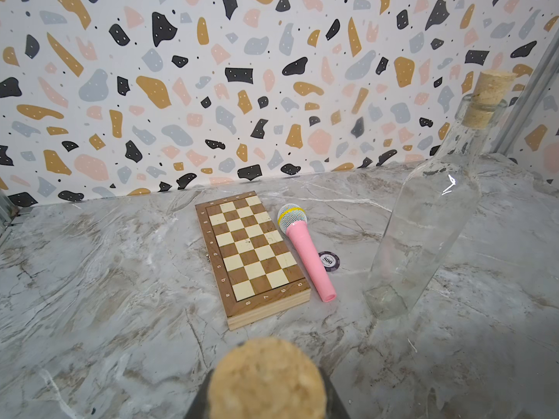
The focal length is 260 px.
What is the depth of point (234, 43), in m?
0.45
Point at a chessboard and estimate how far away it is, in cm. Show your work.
Position in the image: (261, 280)
Edges: (212, 268), (287, 245)
Size in pixels = sqrt((287 - 212)**2 + (268 - 245)**2) = 78 px
True size ~ 11.9 cm
Distance = focal length * true size / size in pixels = 260 * 11.9 / 78 = 39.7 cm
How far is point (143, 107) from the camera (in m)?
0.49
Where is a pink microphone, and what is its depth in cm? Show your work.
Position in the image: (291, 216)
Edges: (285, 204), (323, 301)
Size in pixels = sqrt((323 - 285)**2 + (301 - 204)**2) = 104 px
True size ~ 16.5 cm
Distance = focal length * true size / size in pixels = 260 * 16.5 / 104 = 41.2 cm
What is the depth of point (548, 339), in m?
0.34
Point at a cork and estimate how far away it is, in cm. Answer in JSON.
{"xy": [495, 81], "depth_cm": 18.4}
